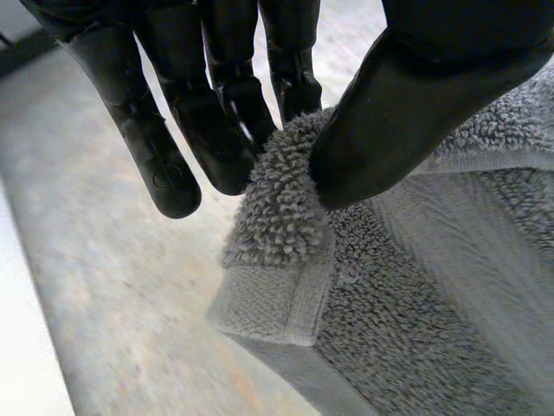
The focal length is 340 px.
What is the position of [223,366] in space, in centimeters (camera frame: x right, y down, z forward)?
(-7.6, 21.9, 47.7)

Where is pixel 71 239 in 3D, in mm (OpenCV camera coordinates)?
(-396, 55, 647)

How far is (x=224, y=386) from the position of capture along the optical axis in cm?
46.3

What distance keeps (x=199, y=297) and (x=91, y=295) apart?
19.9cm

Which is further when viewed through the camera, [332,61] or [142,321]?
[332,61]

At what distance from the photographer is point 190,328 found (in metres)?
0.514

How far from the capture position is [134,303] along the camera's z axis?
55.0cm

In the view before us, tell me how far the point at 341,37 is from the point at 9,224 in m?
0.854

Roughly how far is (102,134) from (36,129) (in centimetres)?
20.9

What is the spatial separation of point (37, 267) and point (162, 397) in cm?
36.3

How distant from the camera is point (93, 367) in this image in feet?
1.667

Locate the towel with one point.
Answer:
(415, 295)

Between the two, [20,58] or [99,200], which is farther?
[20,58]

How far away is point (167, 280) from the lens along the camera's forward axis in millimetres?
562

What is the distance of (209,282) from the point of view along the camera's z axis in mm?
547

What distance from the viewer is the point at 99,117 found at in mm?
821

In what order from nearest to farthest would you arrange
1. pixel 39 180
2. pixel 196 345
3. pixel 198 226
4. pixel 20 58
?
pixel 196 345 → pixel 198 226 → pixel 39 180 → pixel 20 58

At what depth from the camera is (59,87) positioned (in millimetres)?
918
